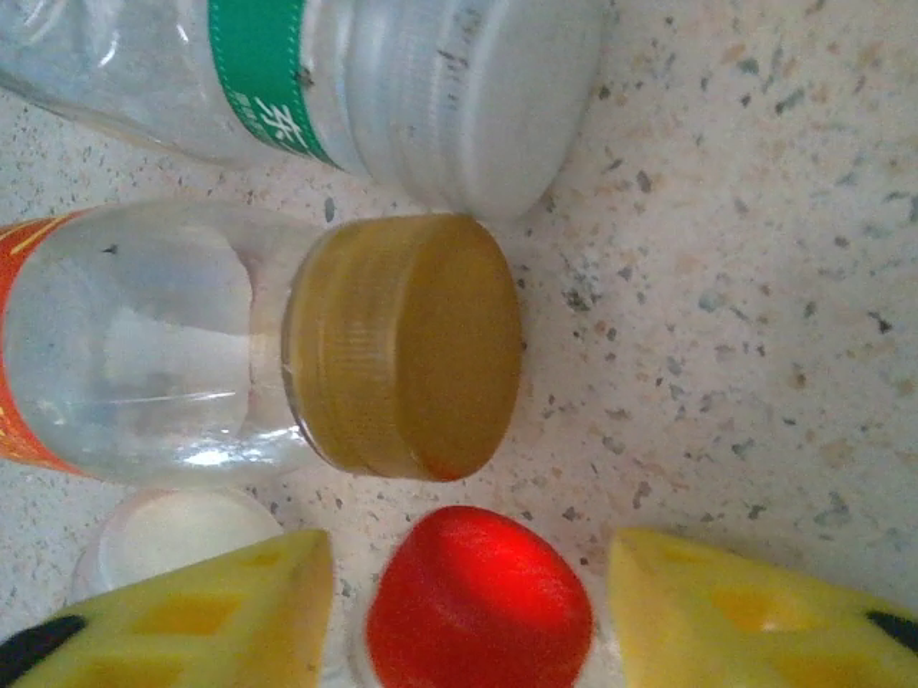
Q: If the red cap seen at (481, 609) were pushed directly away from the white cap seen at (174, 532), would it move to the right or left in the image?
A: right
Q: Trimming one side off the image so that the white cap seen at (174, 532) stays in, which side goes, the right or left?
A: right
